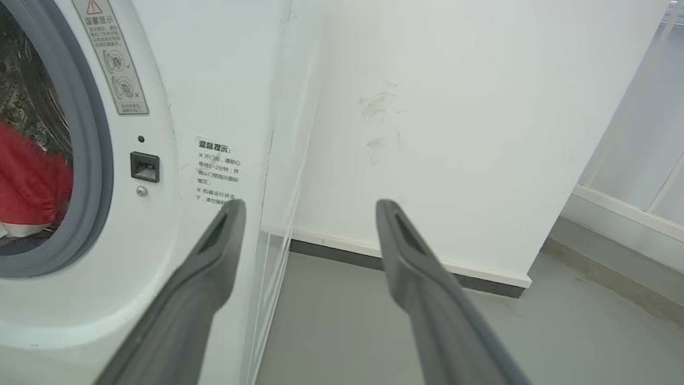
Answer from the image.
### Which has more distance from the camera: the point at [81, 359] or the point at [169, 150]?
The point at [81, 359].

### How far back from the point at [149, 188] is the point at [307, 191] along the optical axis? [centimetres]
66.4 cm.

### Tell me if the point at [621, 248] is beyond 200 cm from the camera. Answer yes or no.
No.

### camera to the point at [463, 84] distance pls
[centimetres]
79.6 cm.

